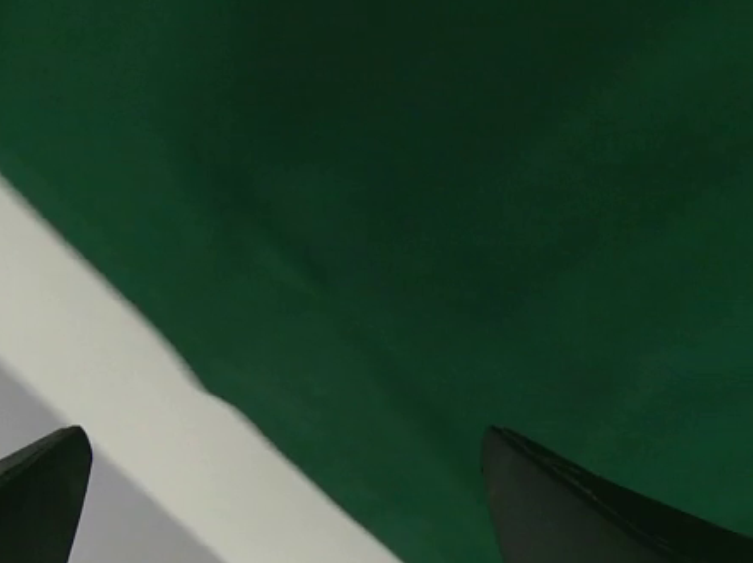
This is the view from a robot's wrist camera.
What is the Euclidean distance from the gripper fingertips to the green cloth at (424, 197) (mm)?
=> 71 millimeters
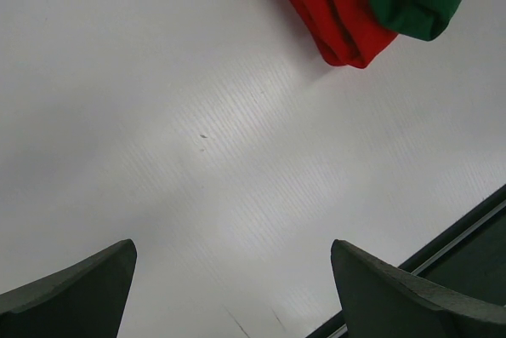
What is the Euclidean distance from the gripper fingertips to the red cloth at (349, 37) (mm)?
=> 244 millimeters
